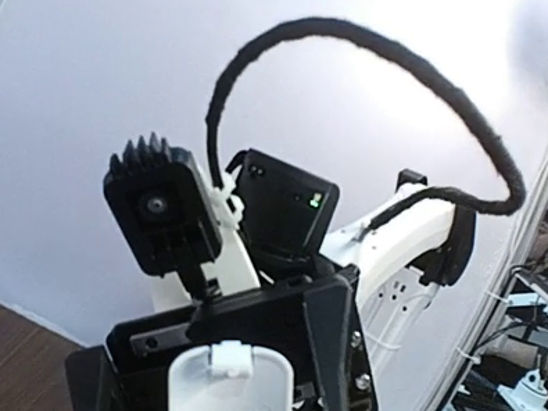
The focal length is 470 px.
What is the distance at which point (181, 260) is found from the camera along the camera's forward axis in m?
0.183

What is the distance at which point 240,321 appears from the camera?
0.189 metres

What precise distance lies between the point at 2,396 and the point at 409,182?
0.555 metres

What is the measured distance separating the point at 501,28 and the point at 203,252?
754mm

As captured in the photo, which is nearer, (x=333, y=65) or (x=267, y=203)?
(x=267, y=203)

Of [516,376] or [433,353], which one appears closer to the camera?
[433,353]

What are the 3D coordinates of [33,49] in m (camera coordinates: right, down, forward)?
(-0.417, -0.276, 0.713)

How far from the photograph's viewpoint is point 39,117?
2.380ft

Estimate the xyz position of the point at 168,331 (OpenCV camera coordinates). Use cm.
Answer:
(-4.7, 5.8, 20.5)

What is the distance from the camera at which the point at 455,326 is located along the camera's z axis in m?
0.763

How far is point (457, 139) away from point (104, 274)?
24.84 inches

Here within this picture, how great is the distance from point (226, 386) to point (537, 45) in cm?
85.1

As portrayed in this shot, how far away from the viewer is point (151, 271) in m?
0.184

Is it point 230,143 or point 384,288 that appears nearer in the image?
point 384,288

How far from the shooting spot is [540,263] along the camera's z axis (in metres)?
0.712

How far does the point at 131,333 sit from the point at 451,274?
401 millimetres

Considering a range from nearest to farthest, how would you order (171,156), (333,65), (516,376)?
1. (171,156)
2. (333,65)
3. (516,376)

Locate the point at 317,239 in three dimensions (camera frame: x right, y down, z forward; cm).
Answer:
(2.7, 2.1, 28.9)

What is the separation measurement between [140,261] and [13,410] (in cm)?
45.1

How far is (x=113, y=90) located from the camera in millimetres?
723

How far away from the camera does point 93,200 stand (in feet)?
2.429

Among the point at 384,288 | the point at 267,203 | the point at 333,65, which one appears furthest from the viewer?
the point at 333,65

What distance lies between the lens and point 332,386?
14.6 cm
